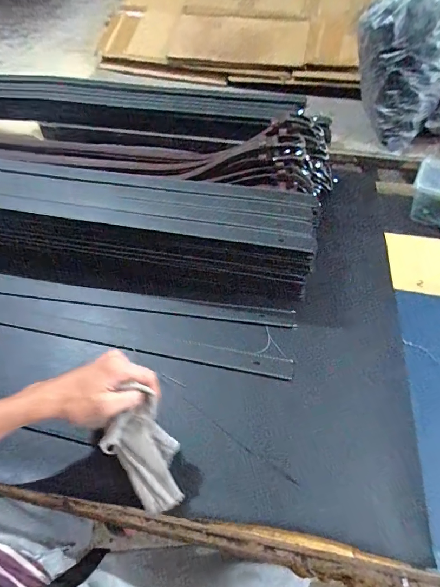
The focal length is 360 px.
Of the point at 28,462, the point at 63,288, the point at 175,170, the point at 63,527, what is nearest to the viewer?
the point at 28,462

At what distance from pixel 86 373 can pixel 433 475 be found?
413 mm

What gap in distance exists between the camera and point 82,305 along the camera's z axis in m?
0.570

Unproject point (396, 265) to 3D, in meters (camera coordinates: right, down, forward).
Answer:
(0.308, -0.041, 0.650)

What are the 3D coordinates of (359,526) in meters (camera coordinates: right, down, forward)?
(0.146, 0.247, 0.354)

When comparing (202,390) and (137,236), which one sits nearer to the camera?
(202,390)

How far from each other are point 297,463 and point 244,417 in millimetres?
84

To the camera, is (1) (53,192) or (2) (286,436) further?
(1) (53,192)

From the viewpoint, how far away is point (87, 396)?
34.5cm

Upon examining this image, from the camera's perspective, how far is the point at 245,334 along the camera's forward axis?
0.536 m

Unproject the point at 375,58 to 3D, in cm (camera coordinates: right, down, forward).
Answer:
(33.5, -49.7, 86.4)

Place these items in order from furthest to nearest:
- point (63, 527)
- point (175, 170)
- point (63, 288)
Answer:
point (175, 170)
point (63, 288)
point (63, 527)

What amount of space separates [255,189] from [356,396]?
0.377 m

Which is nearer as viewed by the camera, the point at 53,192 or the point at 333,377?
the point at 333,377

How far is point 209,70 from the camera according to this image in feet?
3.787

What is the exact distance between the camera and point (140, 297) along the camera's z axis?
1.925 ft

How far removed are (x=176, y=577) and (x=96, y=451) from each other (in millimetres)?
243

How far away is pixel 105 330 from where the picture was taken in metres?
0.537

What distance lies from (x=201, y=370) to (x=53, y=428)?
20.3cm

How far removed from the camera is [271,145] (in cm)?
67.3

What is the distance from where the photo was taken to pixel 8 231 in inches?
24.61

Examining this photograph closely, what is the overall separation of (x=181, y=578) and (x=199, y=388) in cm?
28.7

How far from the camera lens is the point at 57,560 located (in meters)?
0.408
